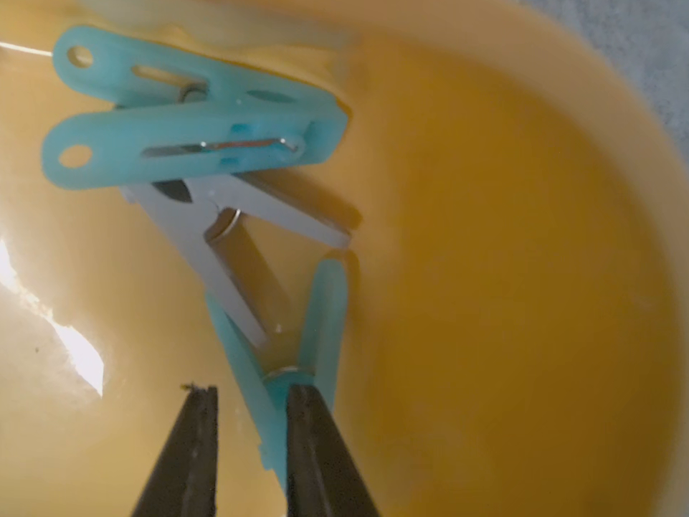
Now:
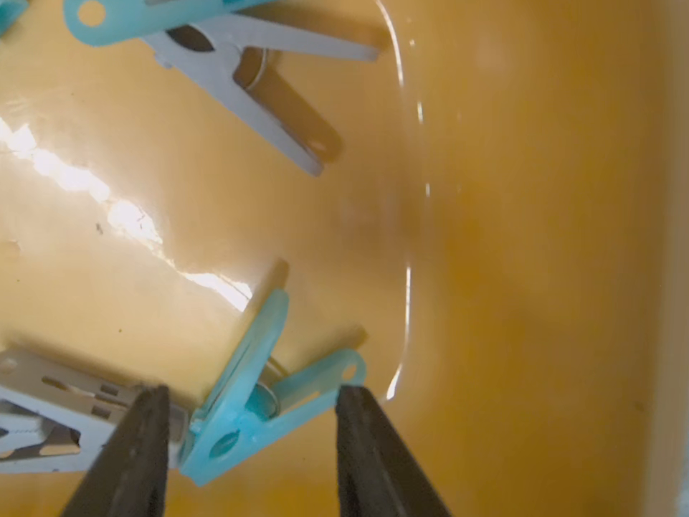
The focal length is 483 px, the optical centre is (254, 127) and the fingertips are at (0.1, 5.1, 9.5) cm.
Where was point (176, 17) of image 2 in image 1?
[167, 171]
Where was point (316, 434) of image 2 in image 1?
out of view
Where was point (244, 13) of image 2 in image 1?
[234, 175]
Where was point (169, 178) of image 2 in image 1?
[88, 306]
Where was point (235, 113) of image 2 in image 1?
[190, 266]
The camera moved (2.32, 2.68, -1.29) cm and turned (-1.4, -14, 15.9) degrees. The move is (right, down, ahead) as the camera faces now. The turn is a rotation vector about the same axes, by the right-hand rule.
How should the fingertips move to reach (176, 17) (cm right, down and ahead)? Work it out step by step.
Match in image 1: (167, 171)
Lens distortion: small
Without the rotation = (167, 171) rotated by (1.4, 14, -15.9) degrees = (298, 164)
Shift in y = 164 − 17 = 147 px
Pixels from centre = 164 − 127 = 37 px
Depth = (focal length × move down − pixels from centre × move ahead) ÷ shift = (483 × 2.68 − 37 × (-1.29)) ÷ 147 = (1294.44 − (-47.73)) ÷ 147 = 1342.17 ÷ 147 = 9.1 cm
Right of the camera ≈ -1.5 cm
Down from the camera ≈ -1.9 cm
From the fingertips = (right, down, depth) − fingertips = (-1.5, -1.9, 9.1) − (0.1, 5.1, 9.5) = (-1.6, -7.0, -0.4) cm
Would the fingertips close on that exact spot? no
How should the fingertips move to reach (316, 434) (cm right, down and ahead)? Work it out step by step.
Match in image 1: out of view, so can't triangulate
Depth ≈ 14.0 cm
Right of the camera ≈ 1.8 cm
Down from the camera ≈ 8.3 cm
From the fingertips = (right, down, depth) − fingertips = (1.8, 8.3, 14.0) − (0.1, 5.1, 9.5) = (1.7, 3.2, 4.5) cm
Would the fingertips close on that exact spot? no
